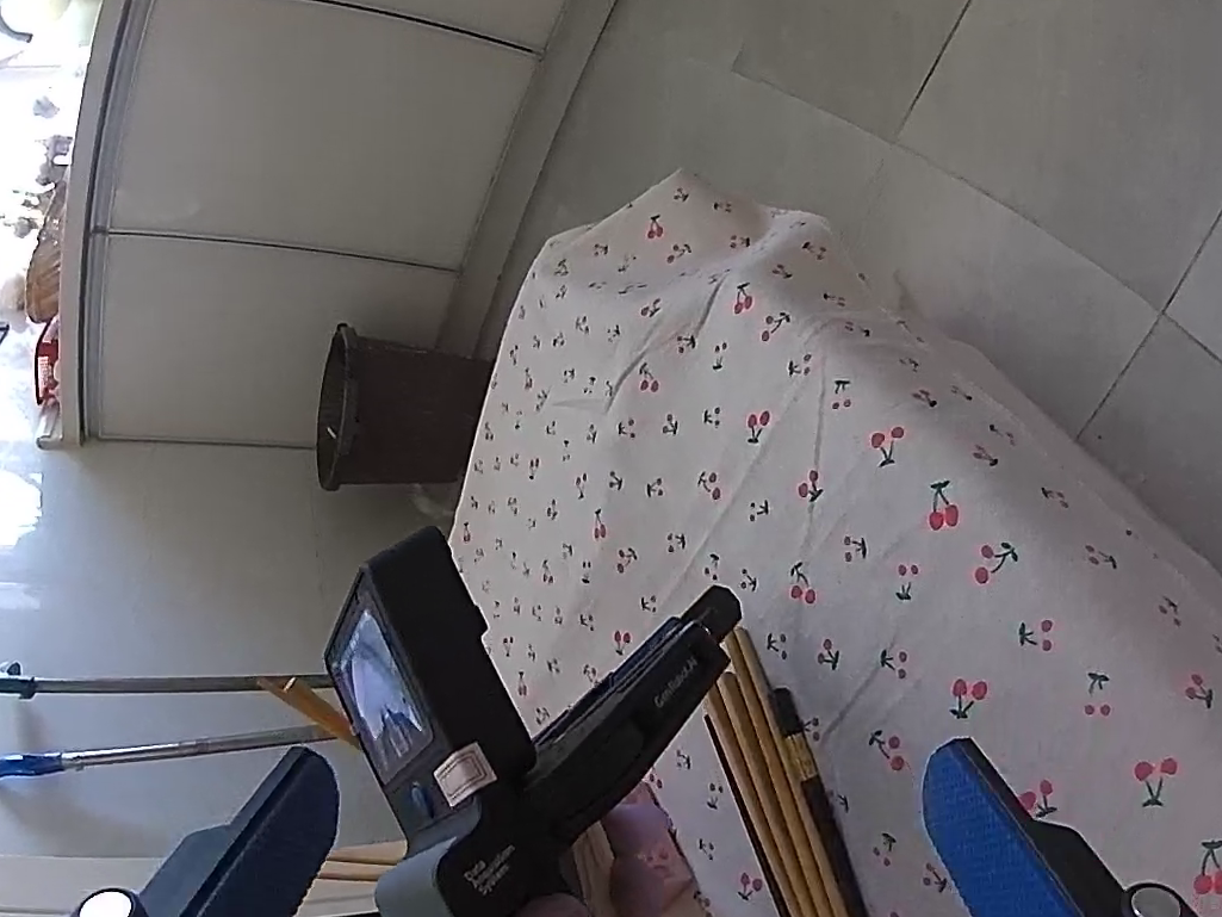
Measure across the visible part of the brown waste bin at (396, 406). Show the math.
True size ≈ 21.5 cm
Opposite edges: (378, 483), (414, 347)
Size in pixels = √((414 − 378)² + (483 − 347)²) = 141 px
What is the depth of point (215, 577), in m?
0.995
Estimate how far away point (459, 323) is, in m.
1.258
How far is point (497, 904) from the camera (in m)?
0.166
